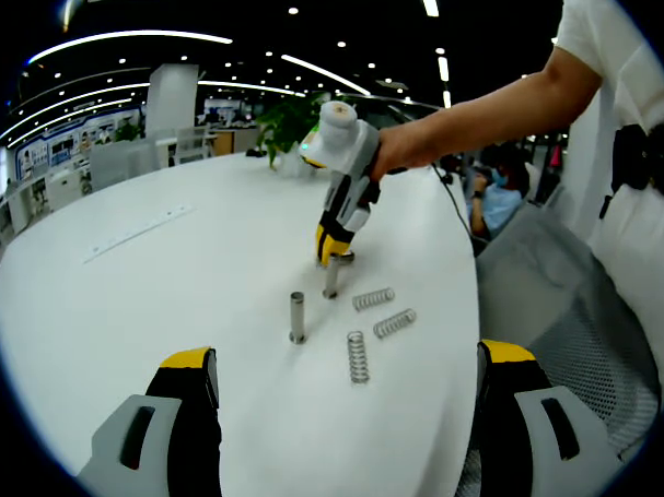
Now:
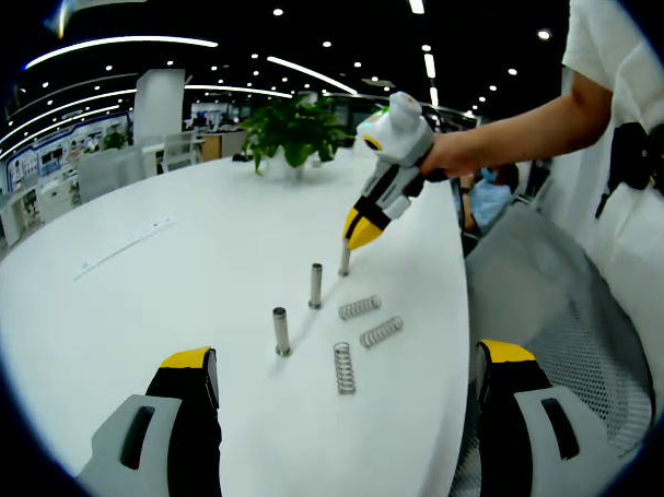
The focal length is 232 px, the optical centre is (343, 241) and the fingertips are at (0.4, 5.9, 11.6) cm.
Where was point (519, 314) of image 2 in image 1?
[528, 312]
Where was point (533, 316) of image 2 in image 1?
[541, 314]
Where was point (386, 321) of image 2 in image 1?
[399, 313]
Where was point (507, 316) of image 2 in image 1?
[516, 315]
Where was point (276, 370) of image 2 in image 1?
[289, 358]
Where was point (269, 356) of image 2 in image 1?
[283, 344]
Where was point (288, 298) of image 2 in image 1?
[302, 286]
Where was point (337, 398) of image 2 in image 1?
[349, 387]
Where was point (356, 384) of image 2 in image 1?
[370, 373]
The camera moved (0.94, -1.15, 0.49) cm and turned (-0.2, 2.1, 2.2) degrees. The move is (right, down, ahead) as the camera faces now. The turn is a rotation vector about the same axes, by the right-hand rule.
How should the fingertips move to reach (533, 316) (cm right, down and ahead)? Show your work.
Same point in image 1: (541, 314)
Lens distortion: too large to triangulate
Depth by eye ≈ 21.1 cm
Right of the camera ≈ 24.3 cm
Down from the camera ≈ 9.5 cm
From the fingertips = (right, down, depth) − fingertips = (24.3, 9.5, 21.1) − (0.4, 5.9, 11.6) = (23.9, 3.6, 9.5) cm
Is that point where the fingertips would close? no
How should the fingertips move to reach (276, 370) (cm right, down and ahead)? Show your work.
Same point in image 1: (289, 358)
Lens distortion: too large to triangulate
Depth by eye ≈ 18.8 cm
Right of the camera ≈ -6.3 cm
Down from the camera ≈ 12.2 cm
From the fingertips = (right, down, depth) − fingertips = (-6.3, 12.2, 18.8) − (0.4, 5.9, 11.6) = (-6.7, 6.3, 7.2) cm
Is that point where the fingertips would close? no
